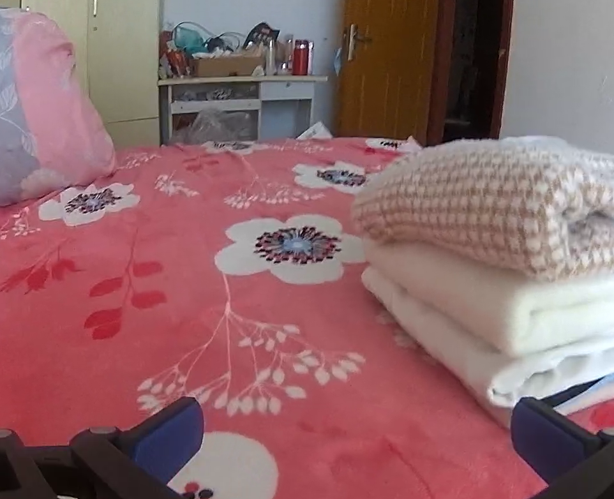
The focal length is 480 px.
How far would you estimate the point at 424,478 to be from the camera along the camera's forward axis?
0.31m

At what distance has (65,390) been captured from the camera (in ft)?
1.33

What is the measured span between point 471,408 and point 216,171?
0.92m

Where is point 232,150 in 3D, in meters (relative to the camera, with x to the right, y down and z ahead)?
(-0.222, -0.294, 1.386)

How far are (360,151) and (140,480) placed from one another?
1.40 meters

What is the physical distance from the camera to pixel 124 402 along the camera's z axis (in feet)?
1.30

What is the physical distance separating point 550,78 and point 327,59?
1.33 metres

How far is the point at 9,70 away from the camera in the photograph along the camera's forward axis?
833mm

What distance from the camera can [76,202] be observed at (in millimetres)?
956

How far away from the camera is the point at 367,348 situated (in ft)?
1.56

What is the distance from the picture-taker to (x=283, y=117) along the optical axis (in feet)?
8.36

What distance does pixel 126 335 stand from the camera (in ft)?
1.66

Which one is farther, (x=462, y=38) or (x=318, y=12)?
(x=462, y=38)

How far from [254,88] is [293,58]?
0.28 metres

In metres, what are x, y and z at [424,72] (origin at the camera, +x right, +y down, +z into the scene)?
(0.720, -1.144, 2.846)

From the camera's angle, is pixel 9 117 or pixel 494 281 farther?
pixel 9 117

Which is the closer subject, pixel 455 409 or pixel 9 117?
pixel 455 409

